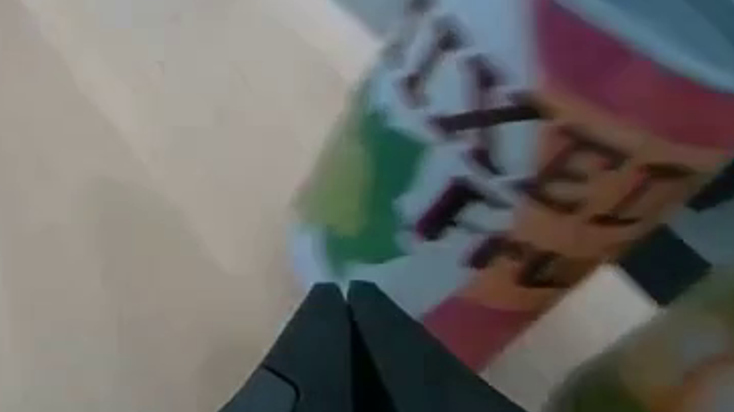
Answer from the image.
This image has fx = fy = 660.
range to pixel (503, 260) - 0.136 m
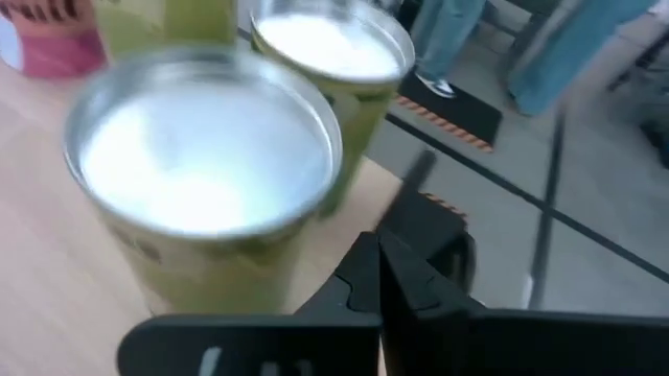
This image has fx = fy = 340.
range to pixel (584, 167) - 2.061 m
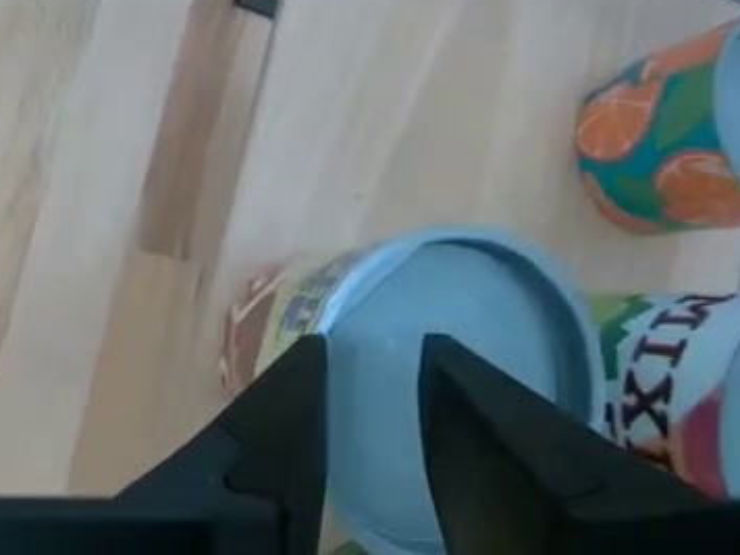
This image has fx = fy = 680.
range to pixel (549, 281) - 0.136 m
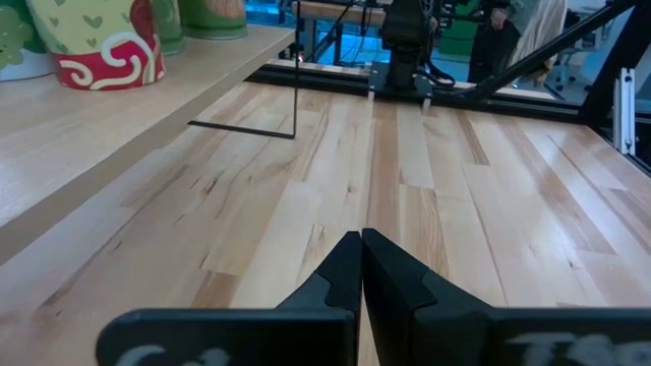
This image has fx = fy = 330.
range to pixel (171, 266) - 0.276 m
